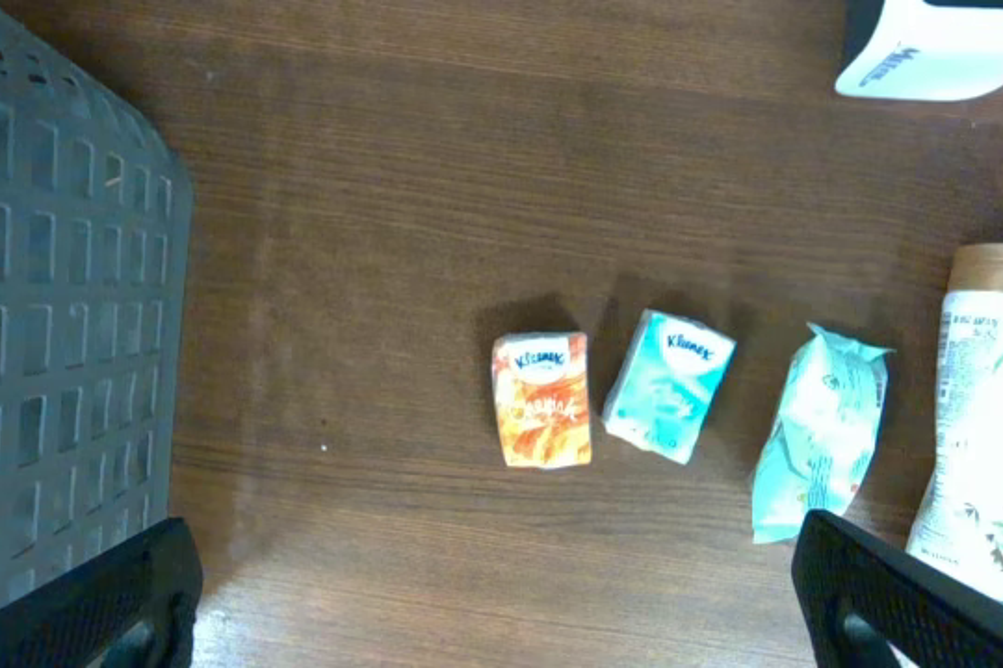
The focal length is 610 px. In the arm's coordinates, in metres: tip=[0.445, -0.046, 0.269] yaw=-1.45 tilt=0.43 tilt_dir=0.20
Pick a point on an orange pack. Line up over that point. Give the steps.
Orange pack: at (539, 360)
Going straight down, the gripper lands at: (517, 384)
Gap right in the picture ≈ 0.012 m
Gap up in the picture ≈ 0.013 m
Picture right, in the arm's axes = (cos(yaw), sin(yaw)) = (cos(-1.45), sin(-1.45)) = (0.121, -0.993)
Picture up, in the arm's axes = (-sin(yaw), cos(yaw)) = (0.993, 0.121)
Move = gap right × picture right + gap up × picture up = 0.012 × (0.121, -0.993) + 0.013 × (0.993, 0.121) = (0.014, -0.010) m
Target = tip + move = (0.445, -0.046) + (0.014, -0.010) = (0.459, -0.056) m
Distance to move = √(0.014² + (-0.010)²) = 0.017 m
Already lined up (within 0.02 m)? 0.017 < 0.02, so yes
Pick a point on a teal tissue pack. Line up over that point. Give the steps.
Teal tissue pack: at (678, 353)
Going straight down, the gripper lands at: (517, 384)
Gap right in the picture ≈ 0.090 m
Gap up in the picture ≈ 0.018 m
Picture right, in the arm's axes = (cos(yaw), sin(yaw)) = (cos(-1.45), sin(-1.45)) = (0.121, -0.993)
Picture up, in the arm's axes = (-sin(yaw), cos(yaw)) = (0.993, 0.121)
Move = gap right × picture right + gap up × picture up = 0.090 × (0.121, -0.993) + 0.018 × (0.993, 0.121) = (0.029, -0.087) m
Target = tip + move = (0.445, -0.046) + (0.029, -0.087) = (0.474, -0.133) m
Distance to move = √(0.029² + (-0.087)²) = 0.092 m
Already lined up (within 0.02 m)? 0.092 ≥ 0.02, so no
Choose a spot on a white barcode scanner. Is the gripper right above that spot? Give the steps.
White barcode scanner: at (935, 49)
Going straight down, the gripper lands at: (517, 384)
Gap right in the picture ≈ 0.210 m
Gap up in the picture ≈ 0.175 m
Picture right, in the arm's axes = (cos(yaw), sin(yaw)) = (cos(-1.45), sin(-1.45)) = (0.121, -0.993)
Picture up, in the arm's axes = (-sin(yaw), cos(yaw)) = (0.993, 0.121)
Move = gap right × picture right + gap up × picture up = 0.210 × (0.121, -0.993) + 0.175 × (0.993, 0.121) = (0.199, -0.187) m
Target = tip + move = (0.445, -0.046) + (0.199, -0.187) = (0.644, -0.233) m
Distance to move = √(0.199² + (-0.187)²) = 0.273 m
Lined up (within 0.02 m)? 0.273 ≥ 0.02, so no
